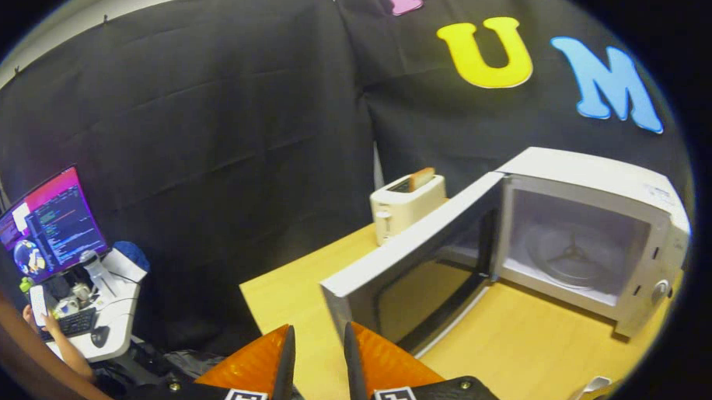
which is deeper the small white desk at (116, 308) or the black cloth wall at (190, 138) black cloth wall
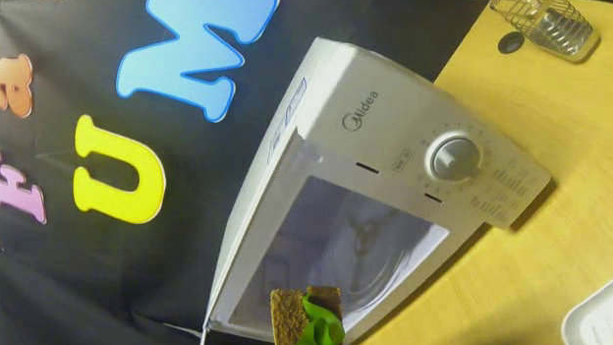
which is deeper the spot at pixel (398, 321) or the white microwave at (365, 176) spot at pixel (398, 321)
